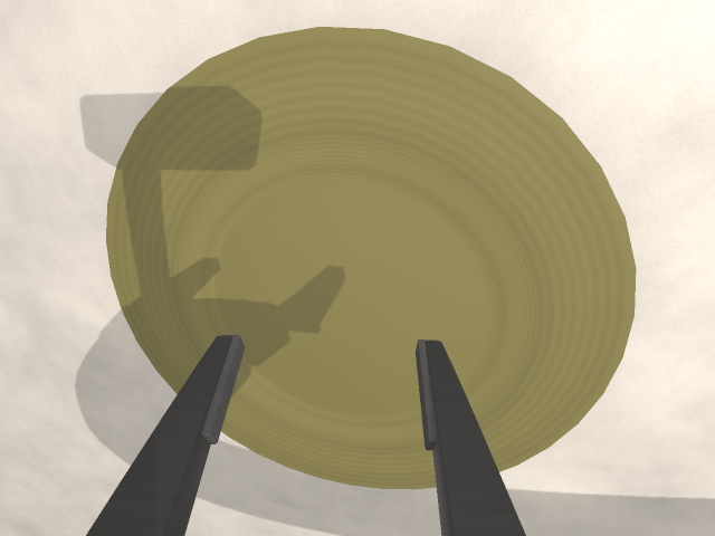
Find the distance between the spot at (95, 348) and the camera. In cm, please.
24.1
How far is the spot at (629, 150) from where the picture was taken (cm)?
12.9
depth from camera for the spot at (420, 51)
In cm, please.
11.5
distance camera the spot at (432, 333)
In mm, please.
177
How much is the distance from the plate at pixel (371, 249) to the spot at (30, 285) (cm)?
22.4
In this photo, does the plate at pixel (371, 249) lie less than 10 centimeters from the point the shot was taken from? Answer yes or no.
no
